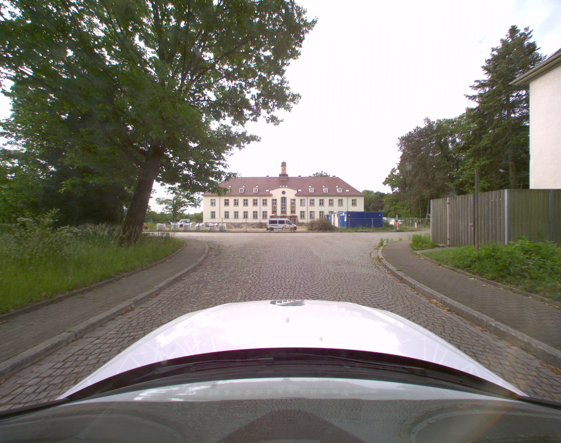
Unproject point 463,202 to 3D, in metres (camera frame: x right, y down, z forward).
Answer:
(8.44, -0.83, 9.90)

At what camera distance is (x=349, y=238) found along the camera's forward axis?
1905 cm

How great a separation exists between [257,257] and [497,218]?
980 centimetres

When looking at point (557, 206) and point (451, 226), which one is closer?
point (557, 206)

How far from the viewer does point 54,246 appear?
6.10 m

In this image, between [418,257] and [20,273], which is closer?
[20,273]

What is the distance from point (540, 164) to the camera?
14.7m

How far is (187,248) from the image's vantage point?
11.5 metres

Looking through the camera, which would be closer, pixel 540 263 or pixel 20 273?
pixel 20 273

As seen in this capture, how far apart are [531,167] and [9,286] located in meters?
26.1

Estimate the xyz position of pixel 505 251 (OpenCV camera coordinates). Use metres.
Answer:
(6.03, 0.83, 5.72)

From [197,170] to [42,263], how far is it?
726cm

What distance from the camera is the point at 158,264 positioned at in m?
7.20

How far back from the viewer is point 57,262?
551 cm

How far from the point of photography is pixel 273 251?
1055 cm

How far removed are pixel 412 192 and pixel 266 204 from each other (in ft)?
127

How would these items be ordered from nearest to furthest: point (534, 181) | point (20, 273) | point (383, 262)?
1. point (20, 273)
2. point (383, 262)
3. point (534, 181)

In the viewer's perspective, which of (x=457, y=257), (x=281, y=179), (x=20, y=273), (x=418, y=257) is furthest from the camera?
(x=281, y=179)

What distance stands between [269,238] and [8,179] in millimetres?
19164

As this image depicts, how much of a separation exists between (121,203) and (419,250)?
19.9 meters

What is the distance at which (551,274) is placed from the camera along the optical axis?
3928 mm

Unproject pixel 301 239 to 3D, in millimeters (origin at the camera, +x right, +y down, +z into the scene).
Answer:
(1420, 1575, 17289)

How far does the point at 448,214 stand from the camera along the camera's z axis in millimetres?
10821
